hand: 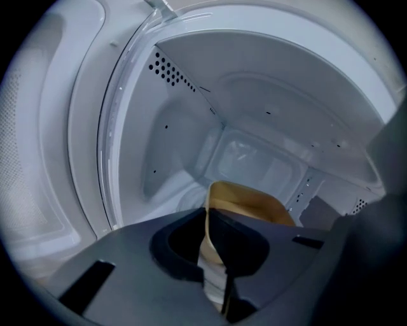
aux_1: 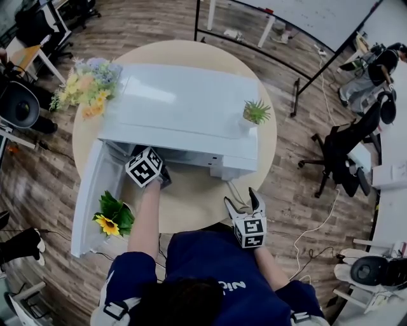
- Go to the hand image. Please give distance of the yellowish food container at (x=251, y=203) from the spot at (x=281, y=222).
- About 8 cm
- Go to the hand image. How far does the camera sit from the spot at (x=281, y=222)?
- About 14 cm
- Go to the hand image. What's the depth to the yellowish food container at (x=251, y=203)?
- About 16 cm
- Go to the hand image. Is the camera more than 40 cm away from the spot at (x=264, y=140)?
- No
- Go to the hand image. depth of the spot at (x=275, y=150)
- About 23 cm
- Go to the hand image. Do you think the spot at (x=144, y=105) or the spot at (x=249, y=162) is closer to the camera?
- The spot at (x=144, y=105)
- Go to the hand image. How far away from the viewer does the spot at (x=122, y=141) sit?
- About 5 cm
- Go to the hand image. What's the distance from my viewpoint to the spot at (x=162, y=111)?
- About 7 cm
